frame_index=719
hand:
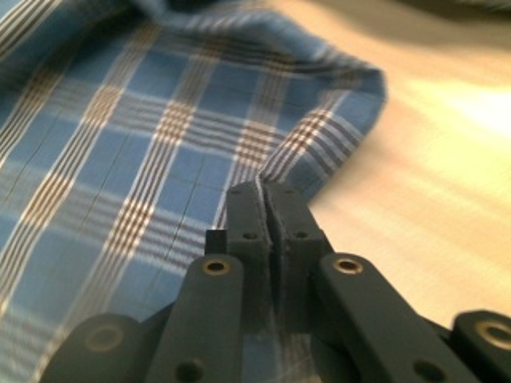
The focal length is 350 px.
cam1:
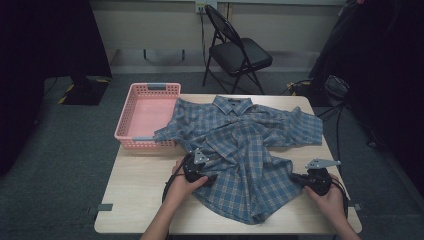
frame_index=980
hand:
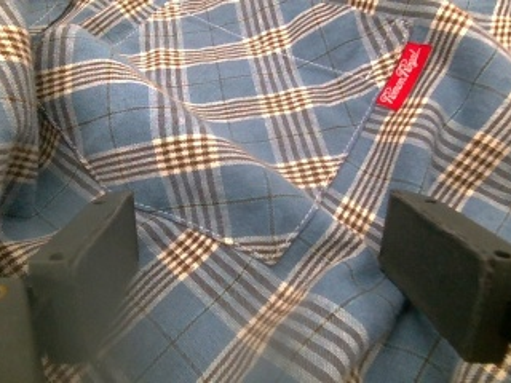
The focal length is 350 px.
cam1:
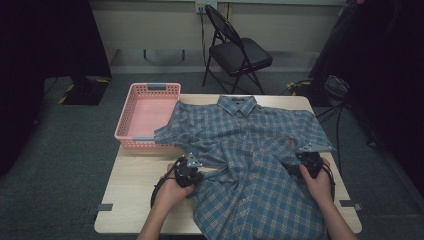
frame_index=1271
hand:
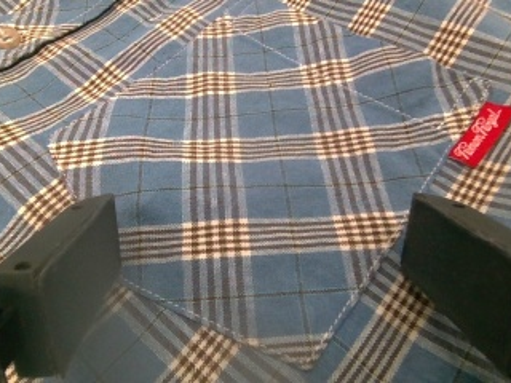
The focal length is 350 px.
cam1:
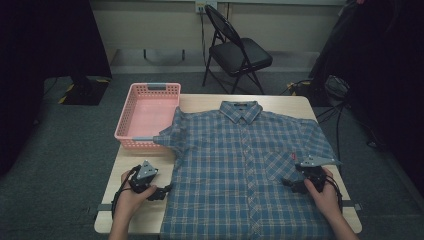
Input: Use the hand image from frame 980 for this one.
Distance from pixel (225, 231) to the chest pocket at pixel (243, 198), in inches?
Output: about 0.6 in
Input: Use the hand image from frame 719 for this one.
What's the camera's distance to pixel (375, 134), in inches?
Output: about 5.2 in
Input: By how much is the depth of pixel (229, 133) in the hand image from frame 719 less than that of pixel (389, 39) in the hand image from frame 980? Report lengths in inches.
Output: 1.3 in
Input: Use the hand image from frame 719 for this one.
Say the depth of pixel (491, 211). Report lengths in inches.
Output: about 4.9 in
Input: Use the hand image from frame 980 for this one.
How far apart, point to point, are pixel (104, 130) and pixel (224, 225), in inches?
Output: about 2.4 in
